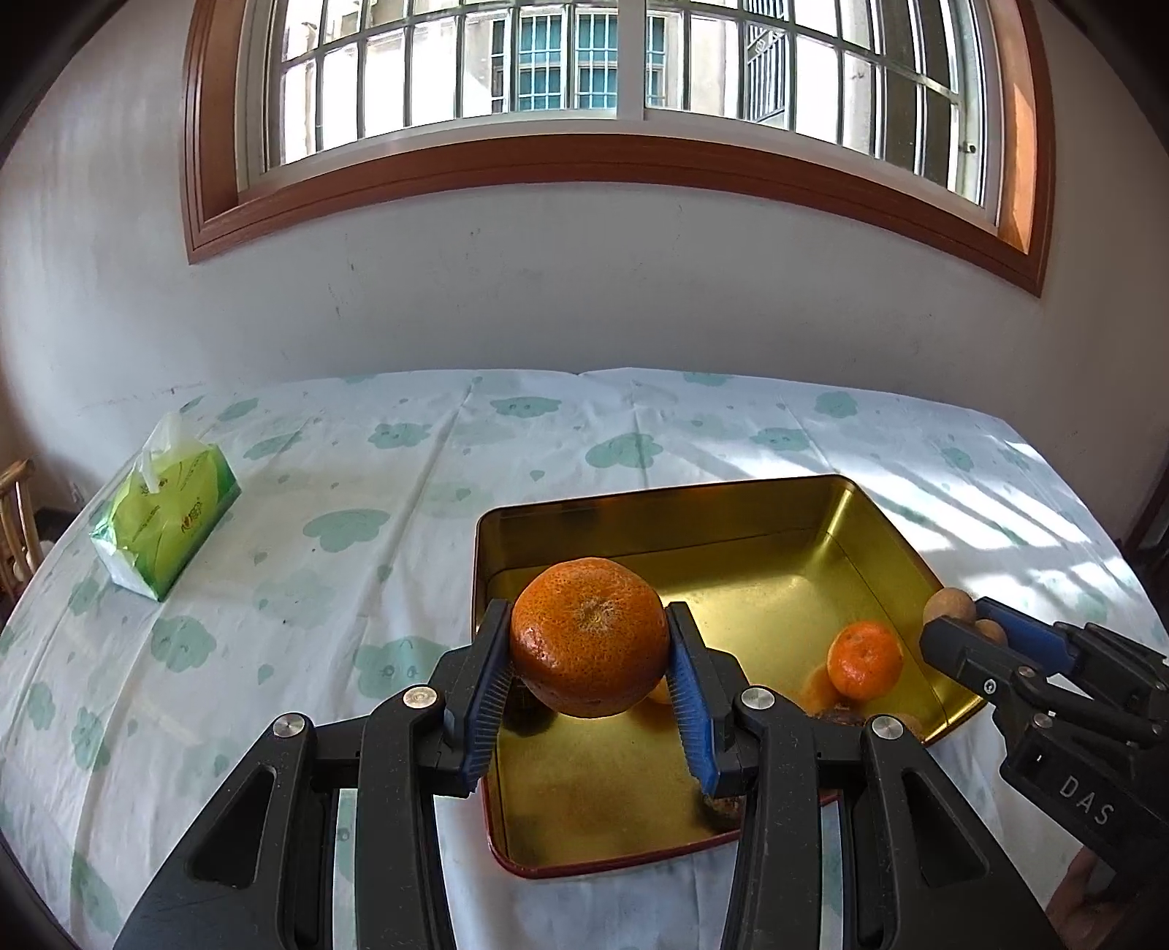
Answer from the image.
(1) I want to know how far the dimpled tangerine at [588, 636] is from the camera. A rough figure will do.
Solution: approx. 10 centimetres
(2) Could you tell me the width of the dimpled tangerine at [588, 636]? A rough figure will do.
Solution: approx. 4 centimetres
